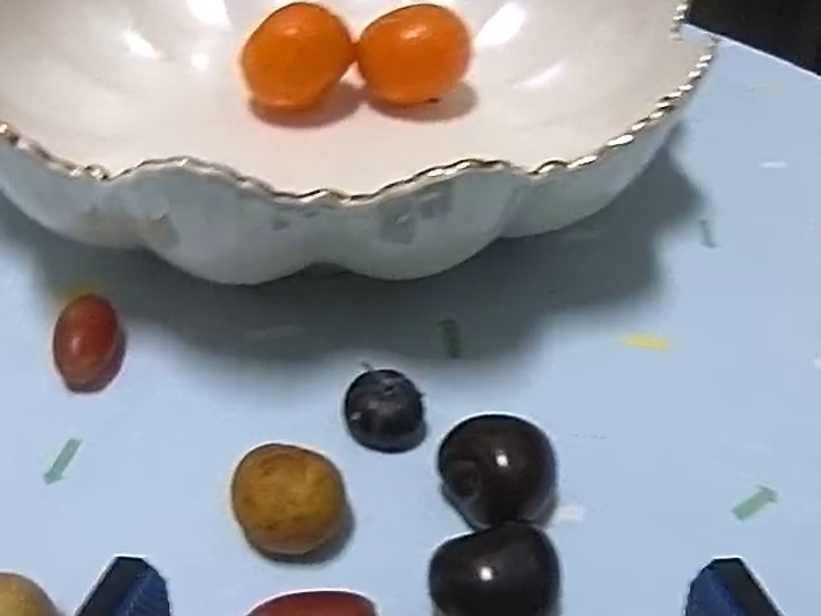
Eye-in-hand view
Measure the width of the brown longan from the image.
Around 2.6 centimeters across.
